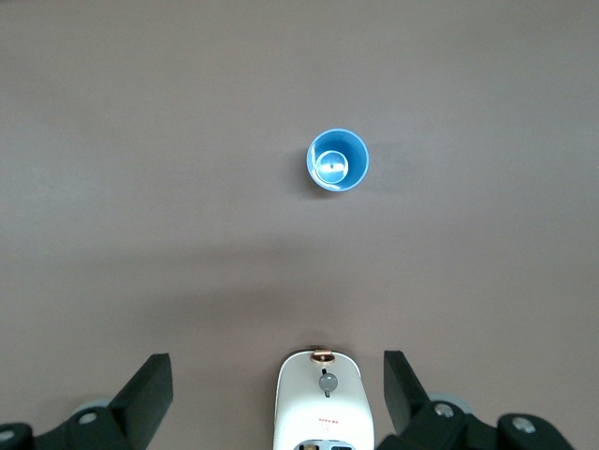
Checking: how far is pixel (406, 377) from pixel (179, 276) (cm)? 53.7 centimetres
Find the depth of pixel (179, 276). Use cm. 60.4 centimetres
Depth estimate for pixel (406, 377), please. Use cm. 12.5 centimetres
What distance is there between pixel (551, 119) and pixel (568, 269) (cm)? 24.7 centimetres
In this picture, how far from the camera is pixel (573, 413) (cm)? 61.7 centimetres
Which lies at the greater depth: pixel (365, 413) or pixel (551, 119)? pixel (551, 119)
